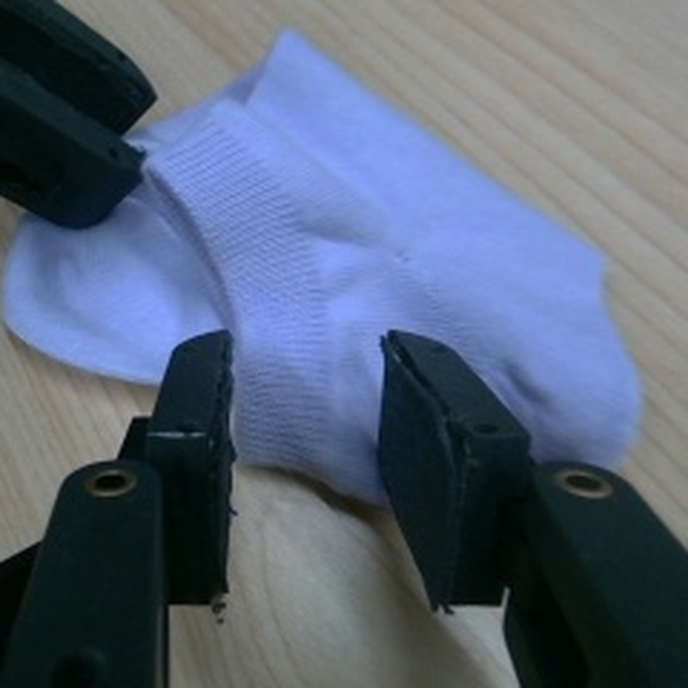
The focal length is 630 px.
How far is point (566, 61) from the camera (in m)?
0.167
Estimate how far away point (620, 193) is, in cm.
14.4
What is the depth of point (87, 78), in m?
0.137
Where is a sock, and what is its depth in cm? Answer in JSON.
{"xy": [311, 233], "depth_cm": 11.9}
